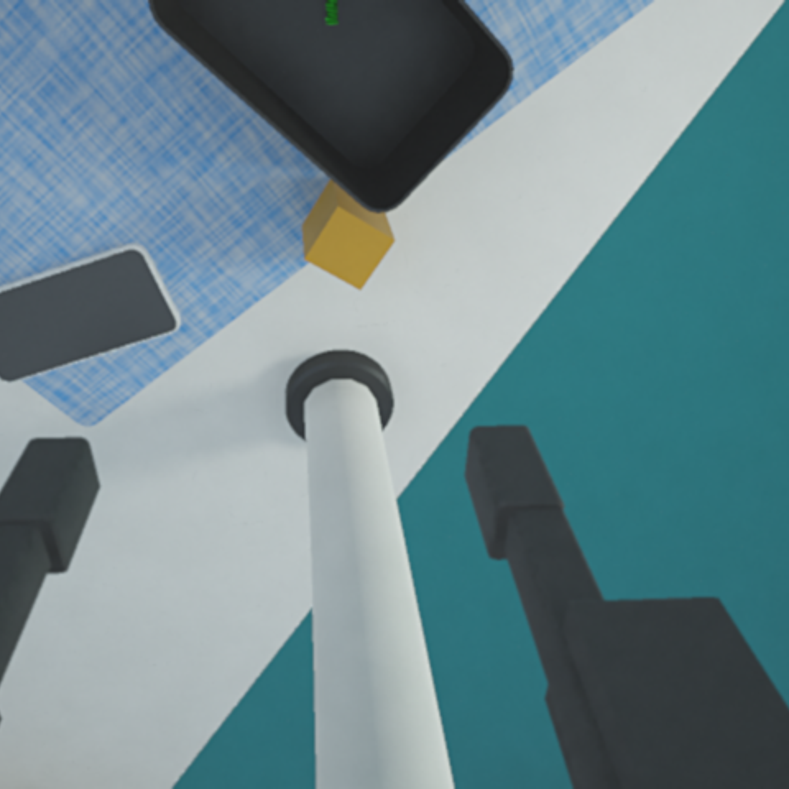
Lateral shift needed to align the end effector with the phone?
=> 175 mm to the left
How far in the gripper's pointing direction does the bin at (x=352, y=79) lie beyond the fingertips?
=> ~375 mm
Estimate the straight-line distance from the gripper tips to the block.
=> ~330 mm
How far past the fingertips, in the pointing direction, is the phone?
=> ~368 mm
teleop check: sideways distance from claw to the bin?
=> 33 mm to the right
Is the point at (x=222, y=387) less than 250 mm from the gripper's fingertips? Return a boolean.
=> false
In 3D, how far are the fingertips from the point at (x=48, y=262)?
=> ~432 mm
